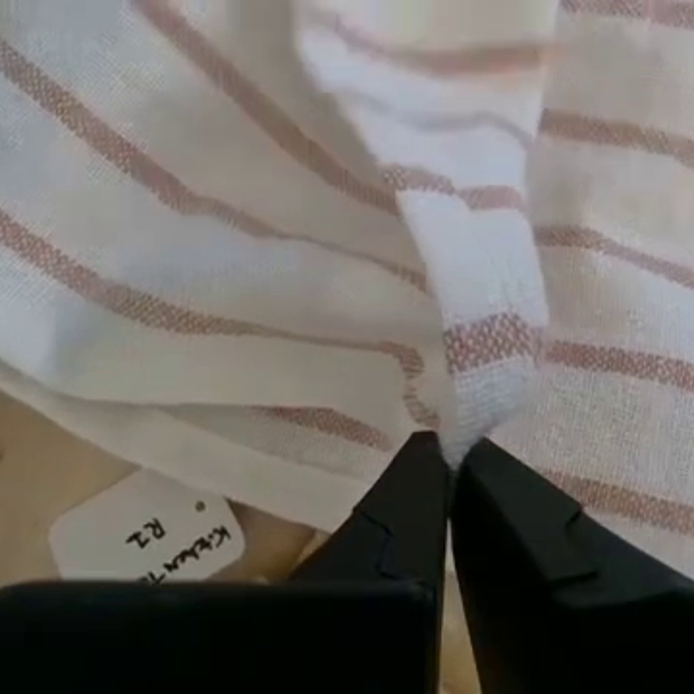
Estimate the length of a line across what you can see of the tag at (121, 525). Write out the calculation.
Physical size ≈ 5.4 cm
Edge pixels: (53, 525), (240, 525)
Size in the image = 240 − 53 = 187 px
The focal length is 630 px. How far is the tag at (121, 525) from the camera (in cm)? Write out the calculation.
Depth = focal length × physical size / size in the image = 630 × 5.4 / 187 = 18.2 cm
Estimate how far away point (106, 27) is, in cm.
15.0
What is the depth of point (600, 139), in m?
0.16
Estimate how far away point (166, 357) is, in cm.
15.9
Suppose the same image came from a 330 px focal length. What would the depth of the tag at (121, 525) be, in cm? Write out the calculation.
Depth = focal length × physical size / size in the image = 330 × 5.4 / 187 = 9.5 cm
